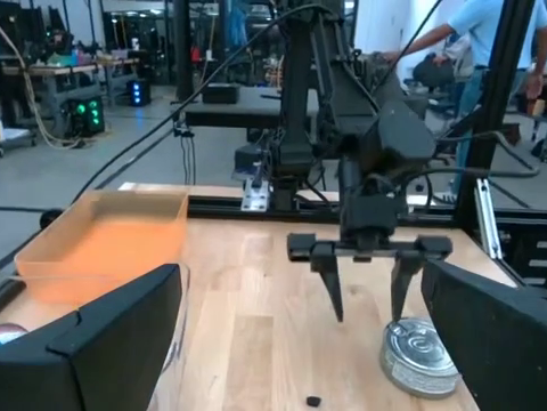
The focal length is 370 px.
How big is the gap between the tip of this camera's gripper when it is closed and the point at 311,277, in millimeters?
462

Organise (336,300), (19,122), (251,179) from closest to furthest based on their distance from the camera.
(336,300) < (251,179) < (19,122)

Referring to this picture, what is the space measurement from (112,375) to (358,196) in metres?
0.345

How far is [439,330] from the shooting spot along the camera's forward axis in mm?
98

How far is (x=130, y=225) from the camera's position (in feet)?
2.252

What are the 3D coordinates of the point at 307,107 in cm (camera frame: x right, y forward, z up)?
(5.9, 65.5, 17.2)

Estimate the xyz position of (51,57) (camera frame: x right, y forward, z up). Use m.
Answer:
(-2.542, 4.161, 1.692)

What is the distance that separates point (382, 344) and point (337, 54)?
38.1 centimetres

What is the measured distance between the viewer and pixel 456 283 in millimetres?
90

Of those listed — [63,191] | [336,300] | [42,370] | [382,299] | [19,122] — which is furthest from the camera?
[19,122]

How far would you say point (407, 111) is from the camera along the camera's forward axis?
16.08 inches

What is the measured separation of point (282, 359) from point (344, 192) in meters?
0.204

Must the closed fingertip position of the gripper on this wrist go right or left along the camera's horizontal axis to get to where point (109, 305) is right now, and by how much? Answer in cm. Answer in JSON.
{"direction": "left", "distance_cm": 4.2}

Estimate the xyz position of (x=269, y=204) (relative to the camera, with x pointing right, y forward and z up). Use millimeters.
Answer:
(-8, 751, 1)

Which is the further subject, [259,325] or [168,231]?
[168,231]

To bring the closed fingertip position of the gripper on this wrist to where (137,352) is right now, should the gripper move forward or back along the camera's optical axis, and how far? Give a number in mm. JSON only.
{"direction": "back", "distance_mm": 31}

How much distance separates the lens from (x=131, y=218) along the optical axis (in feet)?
2.309

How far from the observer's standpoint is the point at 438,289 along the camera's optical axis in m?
0.098

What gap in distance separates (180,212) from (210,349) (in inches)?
10.56

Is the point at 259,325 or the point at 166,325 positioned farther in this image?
the point at 259,325

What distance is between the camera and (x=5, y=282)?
0.475m

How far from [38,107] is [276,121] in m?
4.049

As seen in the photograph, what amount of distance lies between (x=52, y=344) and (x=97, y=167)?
3.802 meters

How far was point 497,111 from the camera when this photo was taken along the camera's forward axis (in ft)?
2.120

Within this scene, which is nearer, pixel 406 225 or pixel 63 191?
pixel 406 225

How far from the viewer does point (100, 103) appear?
4.505 m

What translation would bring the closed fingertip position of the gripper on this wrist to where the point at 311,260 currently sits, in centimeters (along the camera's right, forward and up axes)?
(3.5, 31.2, -4.3)
